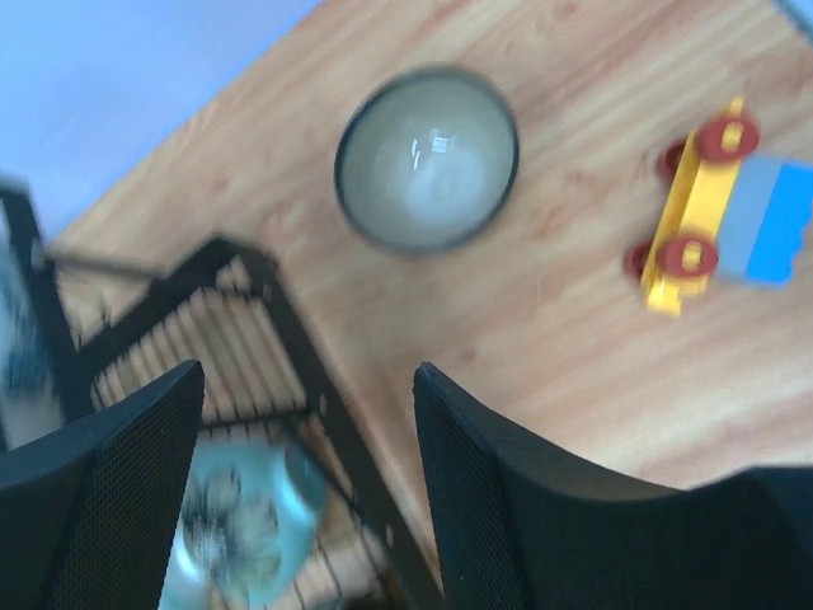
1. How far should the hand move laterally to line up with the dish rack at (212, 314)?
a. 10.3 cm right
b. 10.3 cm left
b.
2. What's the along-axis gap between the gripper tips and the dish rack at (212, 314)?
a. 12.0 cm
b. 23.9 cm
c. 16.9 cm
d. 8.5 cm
b.
